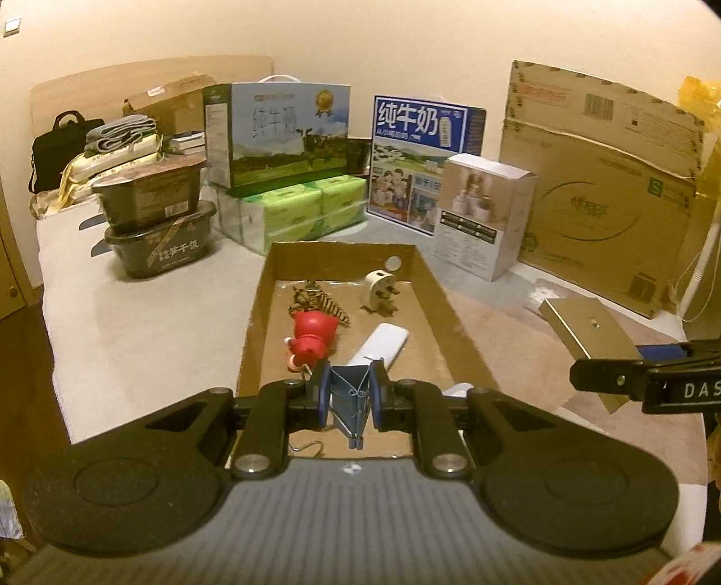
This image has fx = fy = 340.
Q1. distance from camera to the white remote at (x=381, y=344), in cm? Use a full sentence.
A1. Measured from the camera, the white remote at (x=381, y=344) is 37.4 centimeters away.

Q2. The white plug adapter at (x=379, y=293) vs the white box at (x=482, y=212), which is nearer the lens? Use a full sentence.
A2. Comparing the white plug adapter at (x=379, y=293) with the white box at (x=482, y=212), the nearer to the camera is the white plug adapter.

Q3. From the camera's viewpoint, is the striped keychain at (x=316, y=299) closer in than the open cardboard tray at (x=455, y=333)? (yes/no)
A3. No.

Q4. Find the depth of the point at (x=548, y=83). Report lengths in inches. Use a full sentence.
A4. Measured from the camera, the point at (x=548, y=83) is 17.7 inches away.

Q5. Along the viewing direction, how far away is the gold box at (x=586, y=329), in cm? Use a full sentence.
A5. The gold box at (x=586, y=329) appears at a camera distance of 18.0 centimeters.

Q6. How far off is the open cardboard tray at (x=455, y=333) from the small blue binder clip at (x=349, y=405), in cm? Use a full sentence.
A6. In the real scene, the small blue binder clip at (x=349, y=405) and the open cardboard tray at (x=455, y=333) are separated by 24.7 centimeters, point to point.

